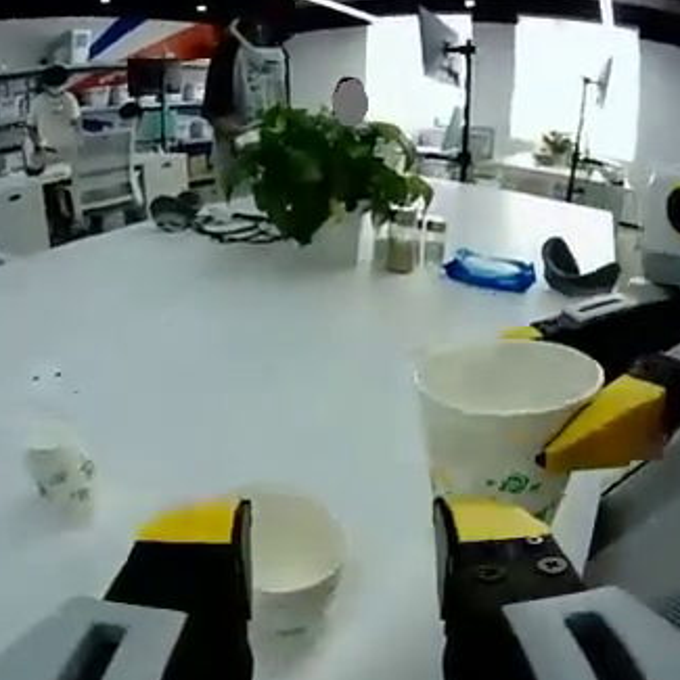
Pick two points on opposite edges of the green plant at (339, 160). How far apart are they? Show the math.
Actual size ≈ 31.4 cm
Edge pixels: (251, 187), (407, 140)
Size in pixels = sqrt((407 - 251)^2 + (187 - 140)^2) = 163 px
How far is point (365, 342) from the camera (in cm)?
59.5
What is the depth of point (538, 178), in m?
3.258
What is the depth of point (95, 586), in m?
0.235
